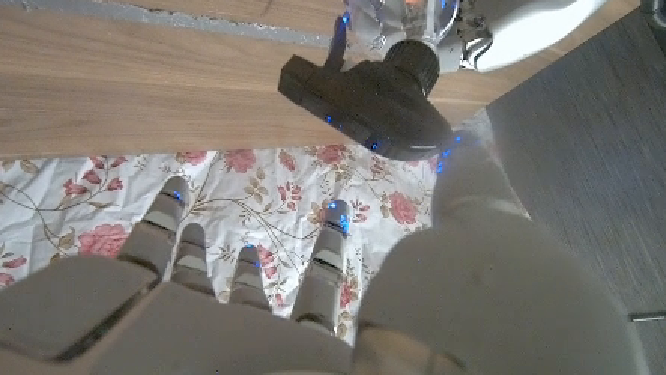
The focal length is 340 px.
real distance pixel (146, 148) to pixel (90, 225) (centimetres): 13.5
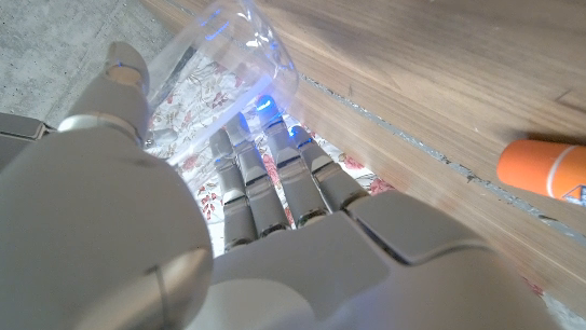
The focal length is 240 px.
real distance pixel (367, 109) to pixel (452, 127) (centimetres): 9.3
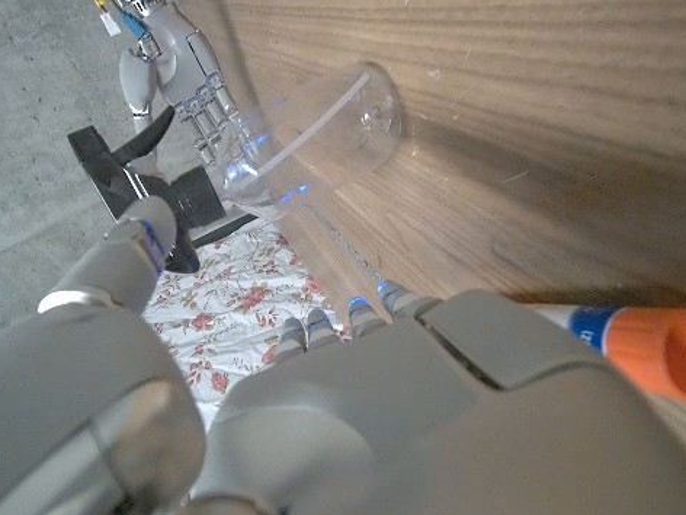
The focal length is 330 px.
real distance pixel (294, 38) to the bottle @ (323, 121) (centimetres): 15.1
